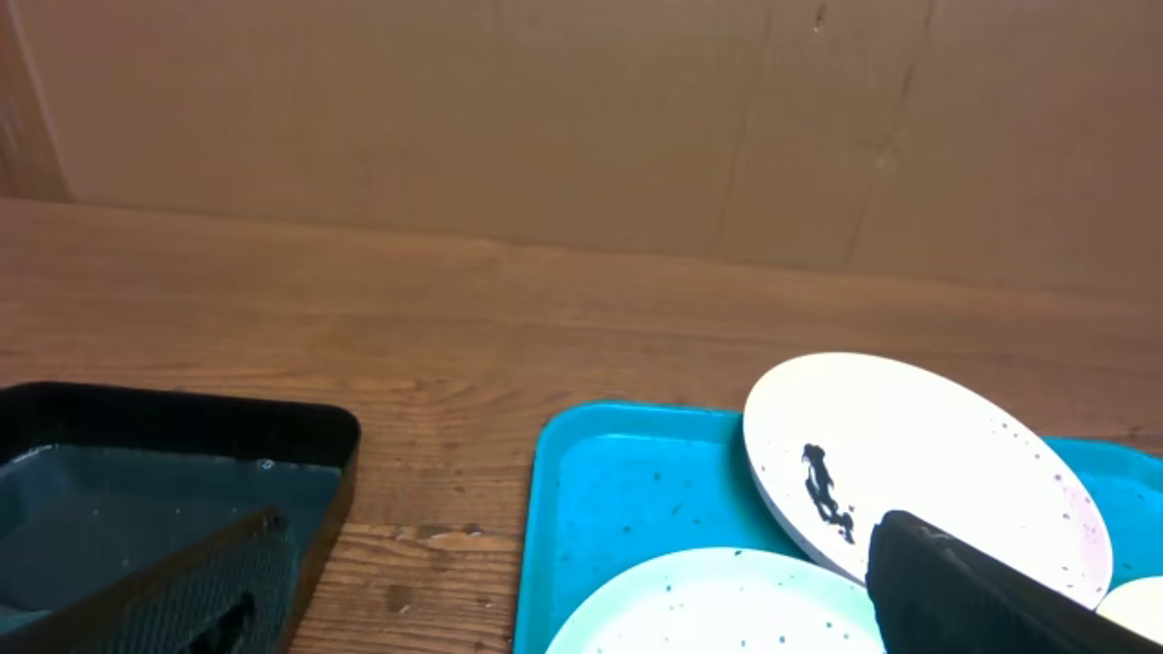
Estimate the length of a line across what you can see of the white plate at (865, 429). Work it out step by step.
Actual size: about 18.6 cm
Edges: (748, 456), (1088, 494)
Size in pixels = sqrt((1088 - 748)^2 + (494 - 456)^2) = 342 px
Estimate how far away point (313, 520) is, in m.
0.28
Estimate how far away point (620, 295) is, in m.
0.53
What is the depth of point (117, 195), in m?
0.58
